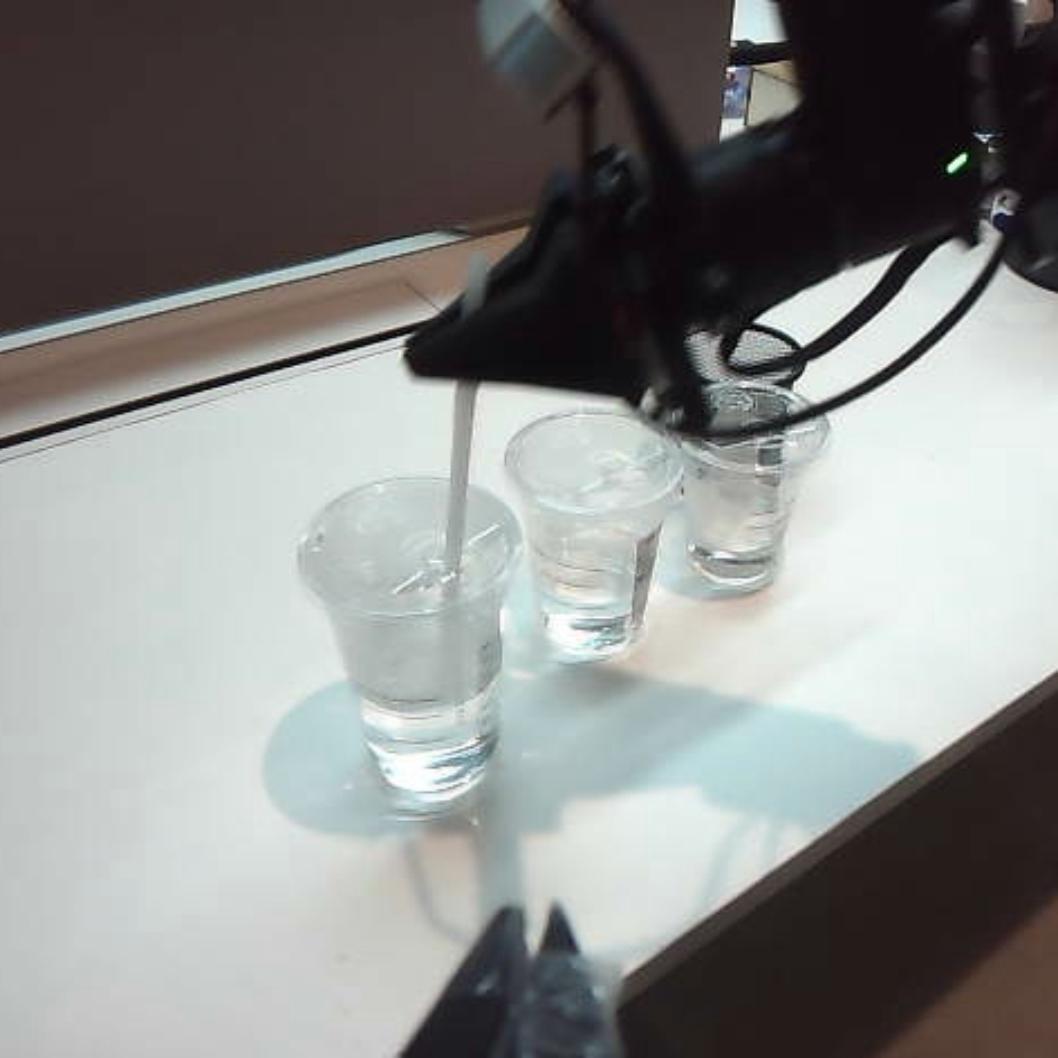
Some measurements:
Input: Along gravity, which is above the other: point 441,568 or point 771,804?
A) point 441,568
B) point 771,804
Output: A
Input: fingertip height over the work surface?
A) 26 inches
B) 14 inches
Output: B
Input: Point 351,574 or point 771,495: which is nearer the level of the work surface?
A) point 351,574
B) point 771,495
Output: B
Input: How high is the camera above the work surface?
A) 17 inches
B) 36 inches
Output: A
